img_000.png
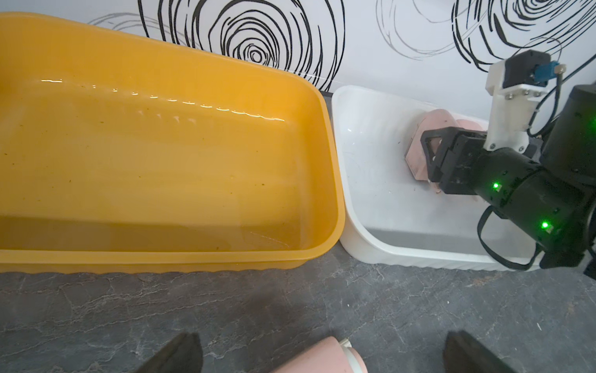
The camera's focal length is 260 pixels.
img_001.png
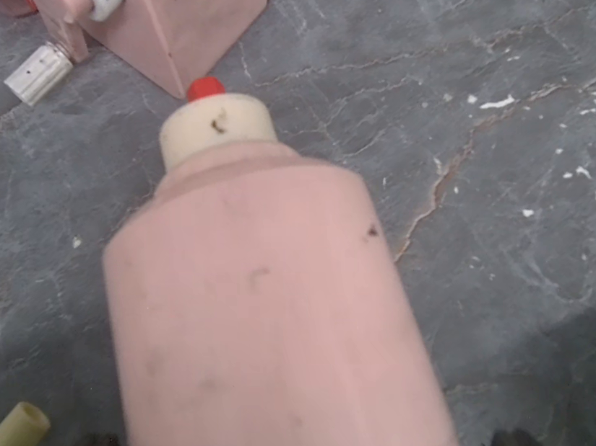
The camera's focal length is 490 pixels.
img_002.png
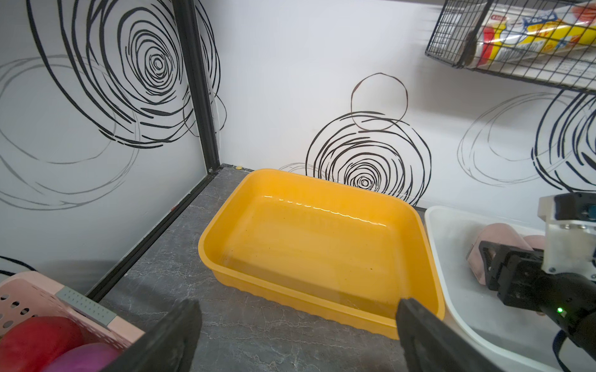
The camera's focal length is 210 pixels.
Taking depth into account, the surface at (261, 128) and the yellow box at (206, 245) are 33.9 cm apart.
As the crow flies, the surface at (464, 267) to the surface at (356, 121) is 35.2 cm.
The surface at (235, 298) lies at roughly 32.7 cm from the camera.
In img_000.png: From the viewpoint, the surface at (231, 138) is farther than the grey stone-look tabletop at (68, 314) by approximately 13.3 cm.
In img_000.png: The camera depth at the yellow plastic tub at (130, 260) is 19.2 cm.
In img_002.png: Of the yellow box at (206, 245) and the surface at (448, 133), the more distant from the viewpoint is the surface at (448, 133).
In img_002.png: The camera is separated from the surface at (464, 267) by 40.2 cm.
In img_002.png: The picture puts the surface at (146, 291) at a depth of 32.3 cm.
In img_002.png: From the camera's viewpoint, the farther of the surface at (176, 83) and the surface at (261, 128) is the surface at (261, 128).
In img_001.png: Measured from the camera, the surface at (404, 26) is 19.1 cm away.
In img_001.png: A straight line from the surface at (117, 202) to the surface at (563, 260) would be 15.6 cm long.
